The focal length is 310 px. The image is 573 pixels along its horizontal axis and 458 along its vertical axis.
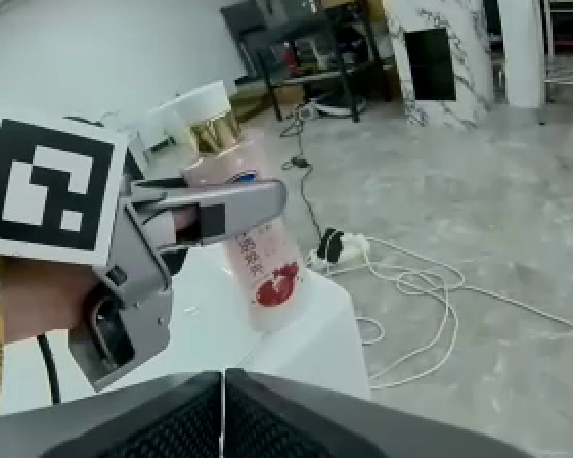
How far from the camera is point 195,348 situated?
1.139 feet

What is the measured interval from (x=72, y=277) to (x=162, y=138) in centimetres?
398.6

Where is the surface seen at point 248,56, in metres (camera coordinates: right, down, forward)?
(-0.466, -2.449, 4.002)

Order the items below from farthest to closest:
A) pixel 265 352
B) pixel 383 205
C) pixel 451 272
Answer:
pixel 383 205
pixel 451 272
pixel 265 352

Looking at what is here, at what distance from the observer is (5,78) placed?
91.16 inches

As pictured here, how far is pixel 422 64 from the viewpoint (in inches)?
65.72

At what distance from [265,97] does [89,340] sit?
374.5cm

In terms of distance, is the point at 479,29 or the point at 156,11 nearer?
the point at 479,29

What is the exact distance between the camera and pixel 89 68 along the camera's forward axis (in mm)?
2880

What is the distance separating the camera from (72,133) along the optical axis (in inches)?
4.16

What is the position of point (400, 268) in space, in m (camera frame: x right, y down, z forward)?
(0.388, 0.135, 1.053)

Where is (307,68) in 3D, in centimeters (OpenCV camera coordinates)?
(24.5, -152.7, 278.4)

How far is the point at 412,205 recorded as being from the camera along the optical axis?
131.0 centimetres

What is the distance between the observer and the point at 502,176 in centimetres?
126.9

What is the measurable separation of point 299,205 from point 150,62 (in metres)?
3.151

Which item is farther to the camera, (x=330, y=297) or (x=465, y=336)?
(x=465, y=336)

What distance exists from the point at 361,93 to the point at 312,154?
1096 mm

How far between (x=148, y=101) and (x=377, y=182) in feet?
10.503

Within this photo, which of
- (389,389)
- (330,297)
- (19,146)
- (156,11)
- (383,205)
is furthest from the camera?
(156,11)

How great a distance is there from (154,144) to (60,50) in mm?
1633

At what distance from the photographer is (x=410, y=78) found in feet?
5.808

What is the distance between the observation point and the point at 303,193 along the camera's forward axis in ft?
5.499

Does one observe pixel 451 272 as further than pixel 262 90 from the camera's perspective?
No
